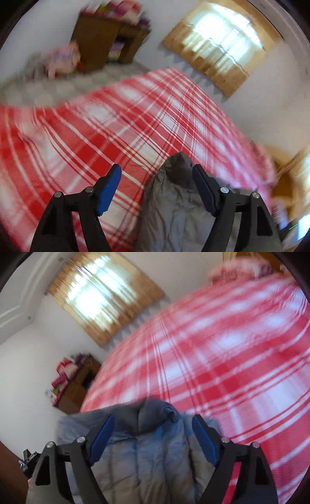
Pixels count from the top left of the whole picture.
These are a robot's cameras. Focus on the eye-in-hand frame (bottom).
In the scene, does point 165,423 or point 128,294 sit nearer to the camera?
point 165,423

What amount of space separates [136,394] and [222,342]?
0.835 ft

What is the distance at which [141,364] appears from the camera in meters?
0.44

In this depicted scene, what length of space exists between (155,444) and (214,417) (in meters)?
0.10

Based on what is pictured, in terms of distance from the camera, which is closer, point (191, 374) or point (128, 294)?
point (191, 374)

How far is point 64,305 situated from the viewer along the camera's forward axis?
4.548 feet

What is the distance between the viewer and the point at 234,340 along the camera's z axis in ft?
0.63

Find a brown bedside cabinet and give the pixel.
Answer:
[77,384]

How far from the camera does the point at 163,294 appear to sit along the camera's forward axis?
1432 millimetres

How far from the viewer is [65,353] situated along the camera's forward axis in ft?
6.92

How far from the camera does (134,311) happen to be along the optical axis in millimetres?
1618

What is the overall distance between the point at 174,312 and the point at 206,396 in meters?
0.66

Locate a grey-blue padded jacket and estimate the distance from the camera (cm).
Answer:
(147, 448), 17.8 cm

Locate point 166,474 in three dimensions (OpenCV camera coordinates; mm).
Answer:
(21, 125, 128)

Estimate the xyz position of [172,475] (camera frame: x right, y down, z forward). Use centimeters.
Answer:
(2.8, 12.1, 12.2)

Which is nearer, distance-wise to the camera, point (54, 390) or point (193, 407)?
point (193, 407)

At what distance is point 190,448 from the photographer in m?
0.14

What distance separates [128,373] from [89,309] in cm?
189.3

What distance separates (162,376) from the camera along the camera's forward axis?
29.5 cm
